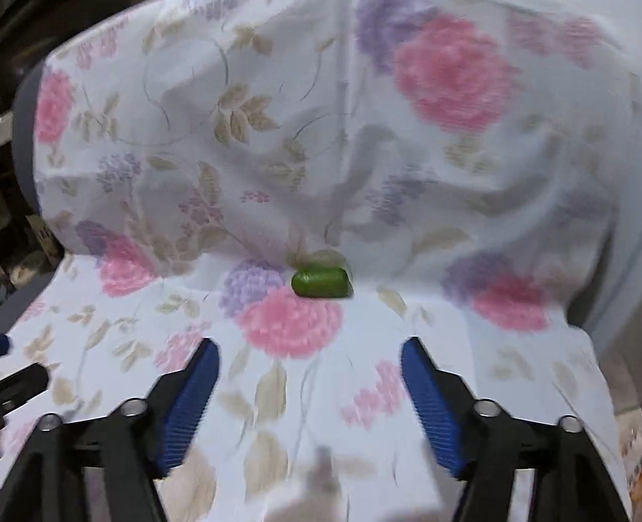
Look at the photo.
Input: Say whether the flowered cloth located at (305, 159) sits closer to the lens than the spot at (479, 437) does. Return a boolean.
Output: false
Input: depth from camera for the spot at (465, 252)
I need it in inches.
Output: about 12.2 in
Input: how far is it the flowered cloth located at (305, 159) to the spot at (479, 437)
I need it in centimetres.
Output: about 26.4 cm
